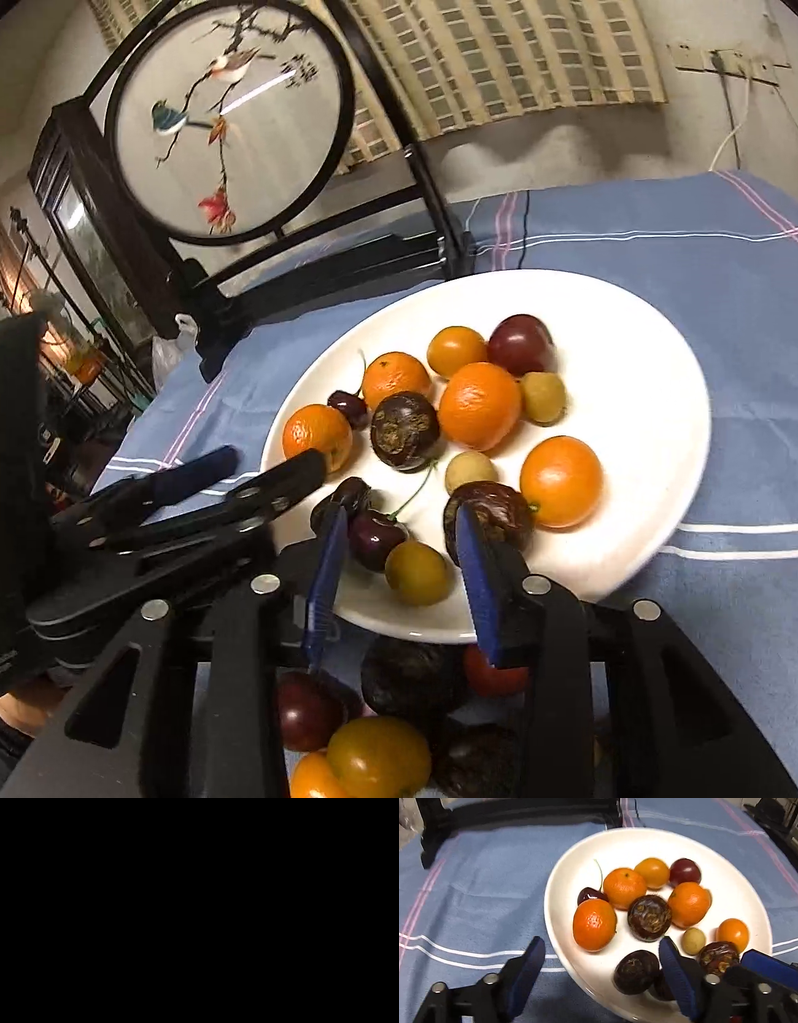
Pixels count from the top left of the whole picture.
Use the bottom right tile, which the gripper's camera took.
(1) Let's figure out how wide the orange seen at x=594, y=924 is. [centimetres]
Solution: 3.4
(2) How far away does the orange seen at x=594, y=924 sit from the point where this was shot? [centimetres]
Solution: 14.5
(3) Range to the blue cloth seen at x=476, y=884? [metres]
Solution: 0.218
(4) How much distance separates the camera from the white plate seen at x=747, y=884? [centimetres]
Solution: 21.1
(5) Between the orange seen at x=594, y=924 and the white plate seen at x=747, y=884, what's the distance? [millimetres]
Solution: 216
